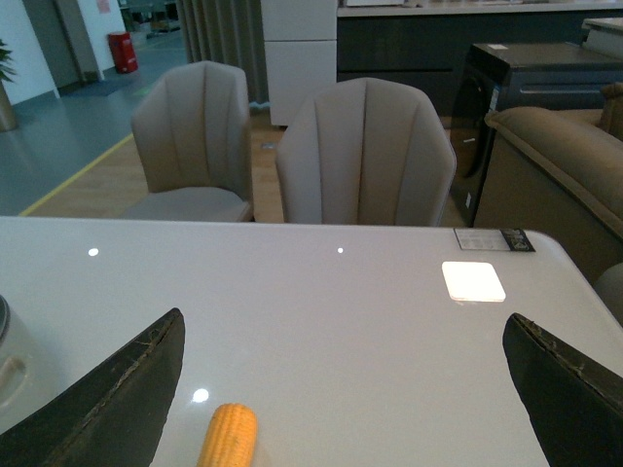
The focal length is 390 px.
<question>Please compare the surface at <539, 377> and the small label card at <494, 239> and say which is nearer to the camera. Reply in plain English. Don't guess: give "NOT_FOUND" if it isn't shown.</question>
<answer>The surface at <539, 377> sits closer.</answer>
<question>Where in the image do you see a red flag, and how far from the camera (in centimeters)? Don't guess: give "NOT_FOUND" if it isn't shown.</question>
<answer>NOT_FOUND</answer>
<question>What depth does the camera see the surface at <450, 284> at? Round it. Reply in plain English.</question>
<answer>Roughly 67 centimeters from the viewpoint.</answer>
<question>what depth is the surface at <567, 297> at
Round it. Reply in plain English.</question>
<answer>That's 64 centimeters.</answer>
